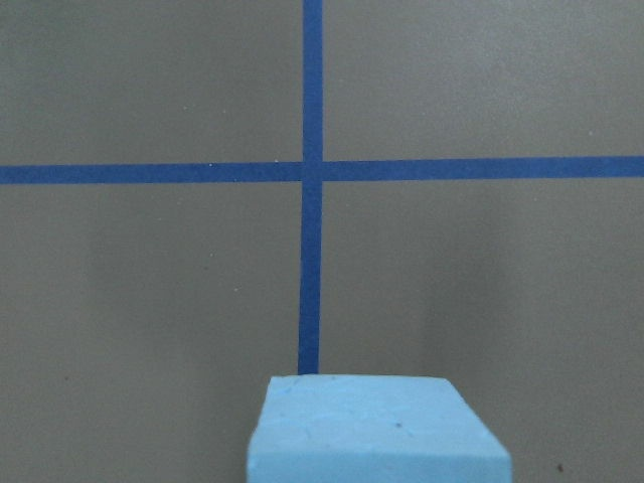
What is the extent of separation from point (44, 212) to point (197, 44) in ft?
0.384

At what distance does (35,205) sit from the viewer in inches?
9.43

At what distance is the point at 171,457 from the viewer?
22.1 cm

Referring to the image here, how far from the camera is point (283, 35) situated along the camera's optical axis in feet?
0.770

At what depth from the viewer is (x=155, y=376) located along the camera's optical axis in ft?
0.740

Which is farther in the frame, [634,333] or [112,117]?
[112,117]

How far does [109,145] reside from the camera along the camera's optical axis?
239 mm

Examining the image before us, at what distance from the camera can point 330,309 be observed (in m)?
0.220

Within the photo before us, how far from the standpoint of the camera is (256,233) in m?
0.227

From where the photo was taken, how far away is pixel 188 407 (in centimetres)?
22.3

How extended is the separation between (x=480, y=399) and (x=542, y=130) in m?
0.128

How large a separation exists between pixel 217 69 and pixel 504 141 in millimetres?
146

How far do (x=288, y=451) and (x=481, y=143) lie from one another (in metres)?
0.171

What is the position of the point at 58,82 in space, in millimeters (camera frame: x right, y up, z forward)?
(-139, 84, 245)

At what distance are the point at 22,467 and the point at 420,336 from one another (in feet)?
0.673

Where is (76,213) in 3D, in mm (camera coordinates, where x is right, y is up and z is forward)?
(-125, 13, 237)

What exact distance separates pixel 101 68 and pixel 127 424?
0.595 ft

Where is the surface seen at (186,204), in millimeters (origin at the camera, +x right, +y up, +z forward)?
(-68, 18, 232)

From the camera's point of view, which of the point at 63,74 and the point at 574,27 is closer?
the point at 574,27

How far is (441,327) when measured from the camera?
0.705 ft
